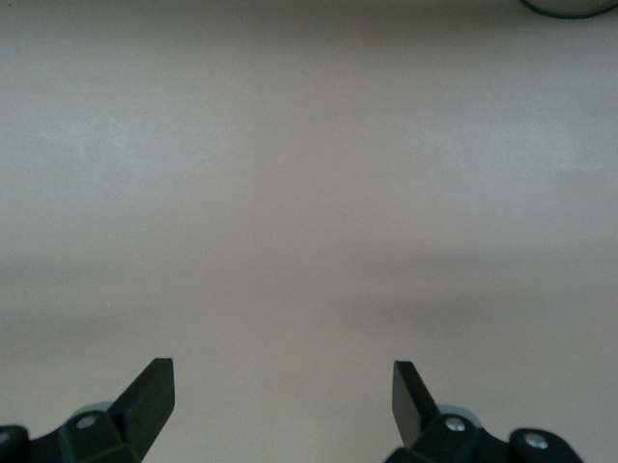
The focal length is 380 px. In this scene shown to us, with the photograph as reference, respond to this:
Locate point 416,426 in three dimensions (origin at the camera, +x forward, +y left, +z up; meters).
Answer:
(0.116, -0.033, -0.061)

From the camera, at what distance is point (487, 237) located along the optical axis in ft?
1.90

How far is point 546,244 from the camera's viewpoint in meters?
0.58

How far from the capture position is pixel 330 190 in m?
0.56

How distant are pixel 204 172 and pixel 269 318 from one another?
9.60 inches

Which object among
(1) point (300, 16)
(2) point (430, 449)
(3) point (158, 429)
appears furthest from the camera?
(1) point (300, 16)

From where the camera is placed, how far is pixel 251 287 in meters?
0.57

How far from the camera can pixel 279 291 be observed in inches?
22.69

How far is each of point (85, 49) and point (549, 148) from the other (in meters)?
0.69

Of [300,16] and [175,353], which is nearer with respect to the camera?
[300,16]

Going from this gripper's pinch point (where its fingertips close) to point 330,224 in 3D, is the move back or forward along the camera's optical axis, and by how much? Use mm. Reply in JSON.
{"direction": "forward", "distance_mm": 404}

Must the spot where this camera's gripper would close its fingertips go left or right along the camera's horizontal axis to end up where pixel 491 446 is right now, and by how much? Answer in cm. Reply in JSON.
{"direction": "right", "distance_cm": 6.0}

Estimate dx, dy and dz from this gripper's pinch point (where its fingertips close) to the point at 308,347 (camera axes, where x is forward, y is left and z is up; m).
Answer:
(0.426, -0.006, -0.122)

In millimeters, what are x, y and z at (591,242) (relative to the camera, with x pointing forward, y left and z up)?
(587, -444, -15)

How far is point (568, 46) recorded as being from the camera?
0.55m

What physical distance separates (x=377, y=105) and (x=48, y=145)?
47.9 cm

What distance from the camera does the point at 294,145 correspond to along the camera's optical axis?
0.55 m

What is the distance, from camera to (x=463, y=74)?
547 mm

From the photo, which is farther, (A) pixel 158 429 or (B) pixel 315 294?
(B) pixel 315 294

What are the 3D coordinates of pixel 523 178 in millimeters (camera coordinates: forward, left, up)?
(571, -327, 83)

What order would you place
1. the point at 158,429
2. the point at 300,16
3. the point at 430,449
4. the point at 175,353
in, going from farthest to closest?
the point at 175,353 > the point at 300,16 > the point at 158,429 > the point at 430,449

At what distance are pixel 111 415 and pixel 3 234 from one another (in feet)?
1.93

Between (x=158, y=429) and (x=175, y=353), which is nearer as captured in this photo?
(x=158, y=429)

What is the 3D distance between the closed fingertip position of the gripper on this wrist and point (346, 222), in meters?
0.42

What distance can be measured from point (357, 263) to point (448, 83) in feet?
0.98

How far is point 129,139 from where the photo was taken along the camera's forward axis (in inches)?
21.17

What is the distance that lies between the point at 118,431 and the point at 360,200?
48.6cm
